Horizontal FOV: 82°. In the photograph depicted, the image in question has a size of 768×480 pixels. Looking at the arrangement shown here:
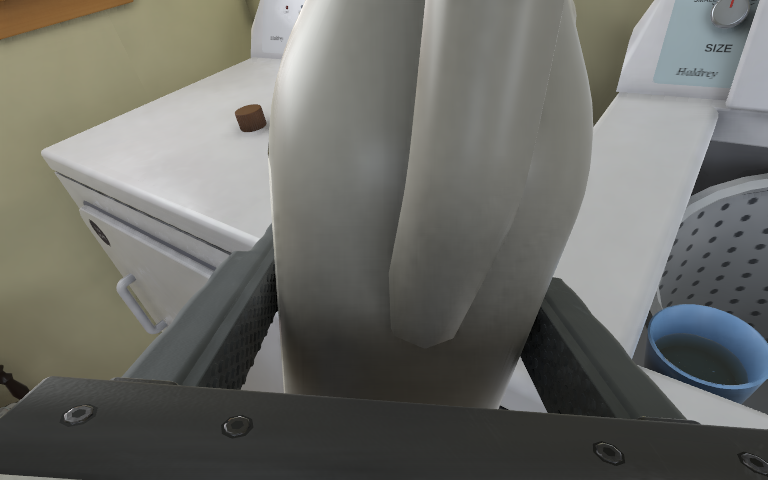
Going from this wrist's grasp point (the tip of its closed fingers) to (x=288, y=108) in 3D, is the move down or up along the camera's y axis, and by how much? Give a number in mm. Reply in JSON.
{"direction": "up", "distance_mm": 34}

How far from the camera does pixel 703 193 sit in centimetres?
55.6

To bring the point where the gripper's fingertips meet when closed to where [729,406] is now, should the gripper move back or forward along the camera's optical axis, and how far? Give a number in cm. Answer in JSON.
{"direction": "forward", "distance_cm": 7.3}

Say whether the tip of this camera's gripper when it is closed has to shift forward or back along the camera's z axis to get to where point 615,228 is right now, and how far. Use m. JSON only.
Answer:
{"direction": "forward", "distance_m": 0.201}

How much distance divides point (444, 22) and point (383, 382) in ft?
0.308

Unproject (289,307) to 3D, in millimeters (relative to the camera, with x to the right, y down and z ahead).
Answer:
(-27, 19, 125)

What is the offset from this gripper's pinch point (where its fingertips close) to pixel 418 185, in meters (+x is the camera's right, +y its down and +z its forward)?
(0.001, -0.014, -0.135)

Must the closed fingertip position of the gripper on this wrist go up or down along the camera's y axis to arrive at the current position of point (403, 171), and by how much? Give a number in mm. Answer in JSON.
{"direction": "up", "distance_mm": 18}

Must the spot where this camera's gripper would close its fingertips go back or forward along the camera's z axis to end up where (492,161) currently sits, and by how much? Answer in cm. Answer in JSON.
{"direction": "back", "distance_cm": 14.3}

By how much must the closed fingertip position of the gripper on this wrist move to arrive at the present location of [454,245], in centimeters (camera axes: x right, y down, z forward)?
(0.7, -0.4, -13.3)

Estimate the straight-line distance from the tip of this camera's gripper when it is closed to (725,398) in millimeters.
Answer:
267

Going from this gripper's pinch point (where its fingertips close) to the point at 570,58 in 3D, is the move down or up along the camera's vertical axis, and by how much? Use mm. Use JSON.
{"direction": "up", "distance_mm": 43}

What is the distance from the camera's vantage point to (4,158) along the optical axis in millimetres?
978

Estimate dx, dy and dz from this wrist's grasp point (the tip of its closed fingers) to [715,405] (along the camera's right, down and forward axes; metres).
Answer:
(0.207, 0.101, 0.075)

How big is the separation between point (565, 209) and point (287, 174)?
0.063 meters

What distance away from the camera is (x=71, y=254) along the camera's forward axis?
1.138 meters

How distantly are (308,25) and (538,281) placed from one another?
8.1 centimetres

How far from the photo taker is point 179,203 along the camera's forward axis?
0.571m

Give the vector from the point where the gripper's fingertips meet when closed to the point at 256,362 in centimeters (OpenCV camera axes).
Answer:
(-20.7, 19.0, 49.6)

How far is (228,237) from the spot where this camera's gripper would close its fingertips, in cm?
35.3
